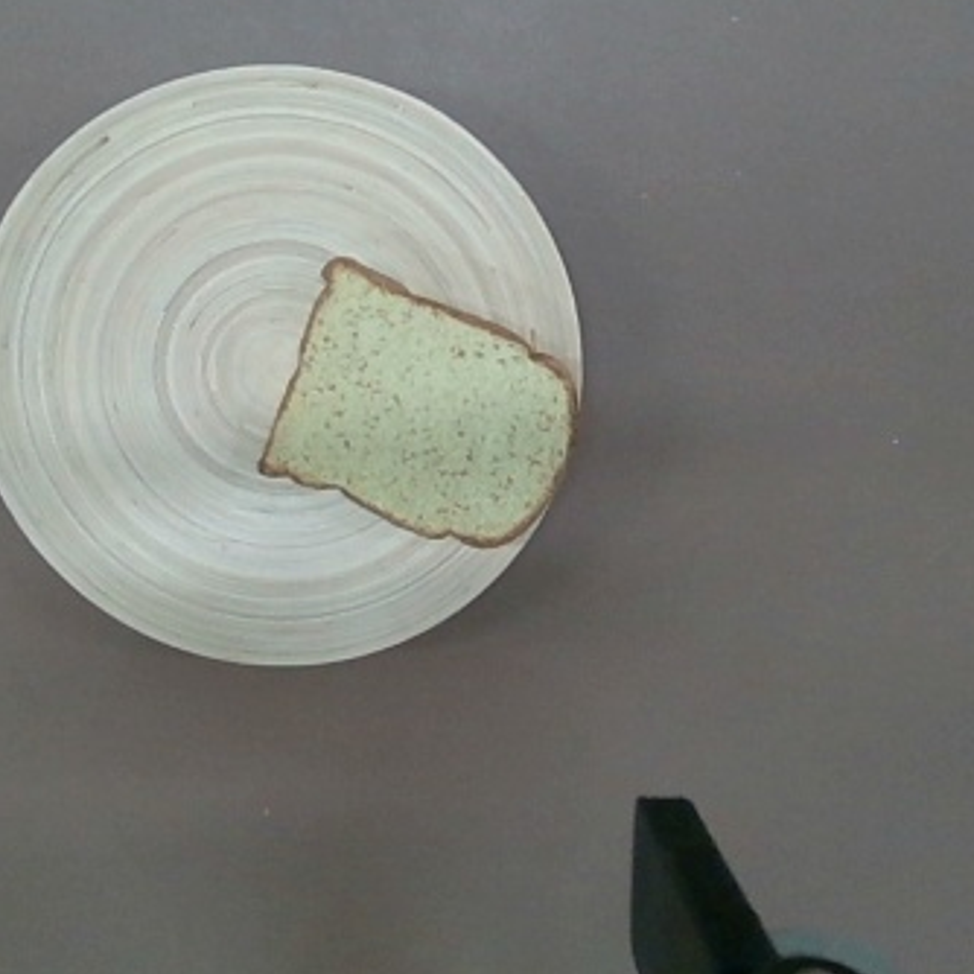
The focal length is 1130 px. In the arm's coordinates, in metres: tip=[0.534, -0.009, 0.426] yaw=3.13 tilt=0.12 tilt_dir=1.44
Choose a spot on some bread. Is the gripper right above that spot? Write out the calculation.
Bread: at (421, 409)
Spot straight below the gripper: (366, 349)
Offset right in the image ≈ 0.025 m
Offset up in the image ≈ -0.029 m
Image right, in the arm's axes = (cos(yaw), sin(yaw)) = (cos(3.13), sin(3.13)) = (-1.000, 0.012)
Image up, in the arm's axes = (-sin(yaw), cos(yaw)) = (-0.012, -1.000)
Move = offset right * image right + offset up * image up = 0.025 * (-1.000, 0.012) + (-0.029) * (-0.012, -1.000) = (-0.025, 0.029) m
Target = tip + move = (0.534, -0.009) + (-0.025, 0.029) = (0.509, 0.020) m
Distance to move = sqrt((-0.025)^2 + 0.029^2) = 0.038 m
Lined up (within 0.02 m)? 0.038 >= 0.02, so no
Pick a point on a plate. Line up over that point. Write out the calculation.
Plate: at (150, 278)
Spot straight below the gripper: (366, 349)
Offset right in the image ≈ -0.107 m
Offset up in the image ≈ 0.035 m
Image right, in the arm's axes = (cos(yaw), sin(yaw)) = (cos(3.13), sin(3.13)) = (-1.000, 0.012)
Image up, in the arm's axes = (-sin(yaw), cos(yaw)) = (-0.012, -1.000)
Move = offset right * image right + offset up * image up = -0.107 * (-1.000, 0.012) + 0.035 * (-0.012, -1.000) = (0.107, -0.036) m
Target = tip + move = (0.534, -0.009) + (0.107, -0.036) = (0.641, -0.045) m
Distance to move = sqrt(0.107^2 + (-0.036)^2) = 0.113 m
Already lined up (within 0.02 m)? 0.113 >= 0.02, so no
